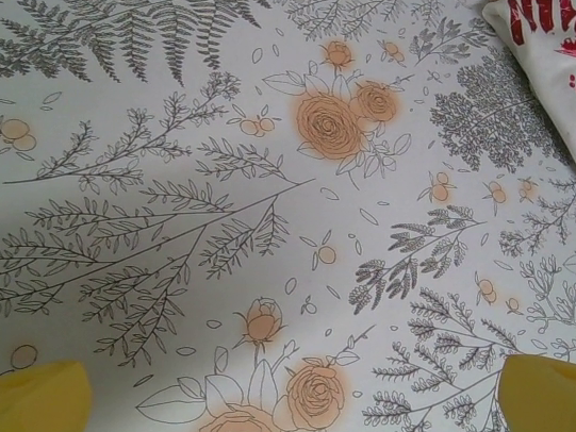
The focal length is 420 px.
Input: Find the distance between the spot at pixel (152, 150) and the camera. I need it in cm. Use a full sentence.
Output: The camera is separated from the spot at pixel (152, 150) by 19.3 centimeters.
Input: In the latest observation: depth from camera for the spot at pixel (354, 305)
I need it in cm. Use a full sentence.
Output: Along the camera's viewing axis, the spot at pixel (354, 305) is 19.9 centimeters out.
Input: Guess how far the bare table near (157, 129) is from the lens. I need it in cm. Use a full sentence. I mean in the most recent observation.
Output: The bare table near (157, 129) appears at a camera distance of 19.8 centimeters.
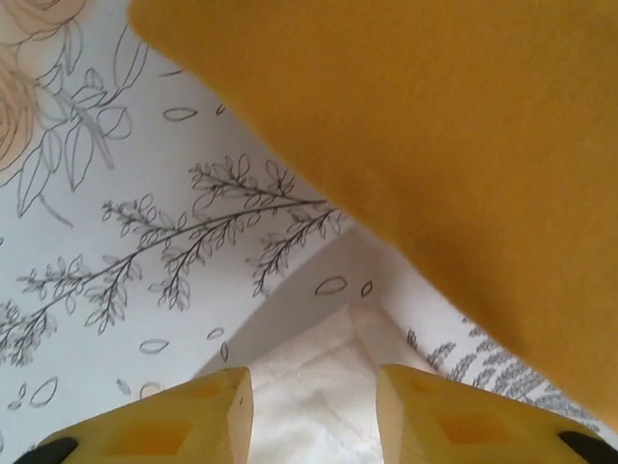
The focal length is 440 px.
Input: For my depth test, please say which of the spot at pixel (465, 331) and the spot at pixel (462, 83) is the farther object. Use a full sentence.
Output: Of the spot at pixel (465, 331) and the spot at pixel (462, 83), the more distant from the viewpoint is the spot at pixel (465, 331).
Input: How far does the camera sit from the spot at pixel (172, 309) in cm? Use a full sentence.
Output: Seen from the camera, the spot at pixel (172, 309) lies at a depth of 12.0 centimeters.
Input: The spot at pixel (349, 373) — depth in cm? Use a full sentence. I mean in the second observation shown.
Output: The spot at pixel (349, 373) appears at a camera distance of 11.8 centimeters.
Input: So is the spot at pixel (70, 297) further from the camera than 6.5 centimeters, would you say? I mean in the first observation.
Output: yes
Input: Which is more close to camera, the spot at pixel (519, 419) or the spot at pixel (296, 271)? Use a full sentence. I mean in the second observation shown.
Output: Looking at the spot at pixel (519, 419) and the spot at pixel (296, 271), the camera sits closer to the spot at pixel (519, 419).
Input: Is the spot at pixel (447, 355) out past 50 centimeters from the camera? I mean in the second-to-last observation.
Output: no
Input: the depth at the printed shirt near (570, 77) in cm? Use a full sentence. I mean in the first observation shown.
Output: The printed shirt near (570, 77) has a depth from the camera of 30.3 centimeters.
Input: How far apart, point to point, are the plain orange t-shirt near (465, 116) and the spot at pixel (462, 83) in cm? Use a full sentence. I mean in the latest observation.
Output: The distance of the plain orange t-shirt near (465, 116) from the spot at pixel (462, 83) is about 0.5 centimeters.
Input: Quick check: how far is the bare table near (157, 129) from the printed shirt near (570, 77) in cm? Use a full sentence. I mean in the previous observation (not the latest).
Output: The distance from the bare table near (157, 129) to the printed shirt near (570, 77) is 29.5 centimeters.
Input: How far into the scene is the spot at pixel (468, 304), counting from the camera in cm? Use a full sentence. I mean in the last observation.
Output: The image puts the spot at pixel (468, 304) at a depth of 7.5 centimeters.
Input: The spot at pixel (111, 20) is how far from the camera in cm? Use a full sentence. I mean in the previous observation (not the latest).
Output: The camera's distance to the spot at pixel (111, 20) comes out to 21.2 centimeters.
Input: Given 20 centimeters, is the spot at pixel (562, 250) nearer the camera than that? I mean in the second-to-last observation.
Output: no
